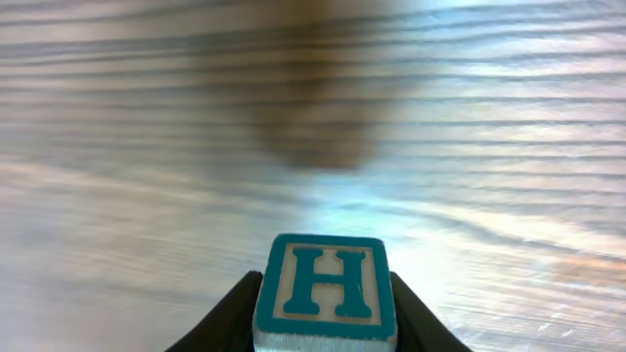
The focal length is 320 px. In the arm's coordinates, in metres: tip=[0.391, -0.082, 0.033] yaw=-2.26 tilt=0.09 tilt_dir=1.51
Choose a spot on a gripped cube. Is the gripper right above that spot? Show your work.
Gripped cube: at (325, 311)
Going straight down, the gripper lands at: (318, 212)
Offset right in the picture ≈ 0.004 m
Offset up in the picture ≈ 0.017 m (measured in the arm's xy plane; from this camera angle, the point appears below the landing spot)
Picture right, in the arm's axes = (cos(yaw), sin(yaw)) = (cos(-2.26), sin(-2.26)) = (-0.636, -0.772)
Picture up, in the arm's axes = (-sin(yaw), cos(yaw)) = (0.772, -0.636)
Move = offset right × picture right + offset up × picture up = 0.004 × (-0.636, -0.772) + 0.017 × (0.772, -0.636) = (0.011, -0.014) m
Target = tip + move = (0.391, -0.082) + (0.011, -0.014) = (0.402, -0.096) m
Distance to move = √(0.011² + (-0.014)²) = 0.018 m
Lined up (within 0.02 m)? 0.018 < 0.02, so yes
